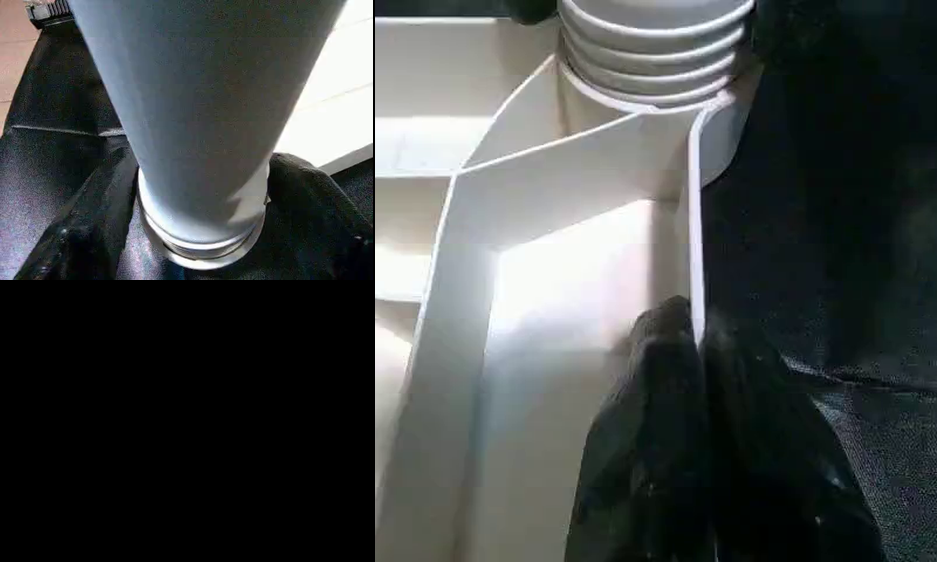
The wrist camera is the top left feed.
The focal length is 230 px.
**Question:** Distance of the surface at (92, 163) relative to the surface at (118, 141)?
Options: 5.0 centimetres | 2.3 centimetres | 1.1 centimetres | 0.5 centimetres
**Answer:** 2.3 centimetres

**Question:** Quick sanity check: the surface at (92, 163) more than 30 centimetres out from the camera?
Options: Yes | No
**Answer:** No

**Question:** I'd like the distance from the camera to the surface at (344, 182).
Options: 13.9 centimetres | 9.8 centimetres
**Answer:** 13.9 centimetres

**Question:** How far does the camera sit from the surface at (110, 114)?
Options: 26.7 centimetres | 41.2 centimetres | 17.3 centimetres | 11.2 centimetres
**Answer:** 17.3 centimetres

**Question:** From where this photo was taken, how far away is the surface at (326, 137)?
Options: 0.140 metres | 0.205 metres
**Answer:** 0.140 metres

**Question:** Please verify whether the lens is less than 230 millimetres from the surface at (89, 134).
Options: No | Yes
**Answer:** Yes

